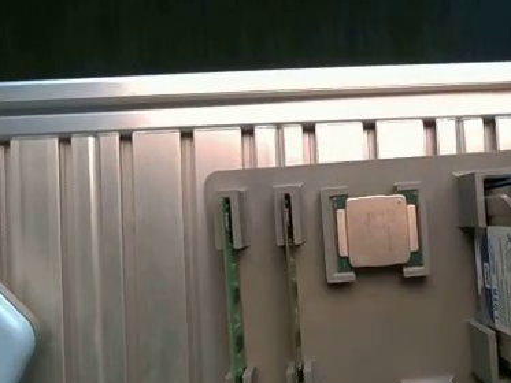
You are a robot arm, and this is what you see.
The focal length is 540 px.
**After exchanging the two side halves of this picture, would the right half contain the square silver processor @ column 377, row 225?
A: yes
B: no**
B

**From the viewpoint of someone looking out from the camera, is the square silver processor on their right or left?
A: left
B: right**
B

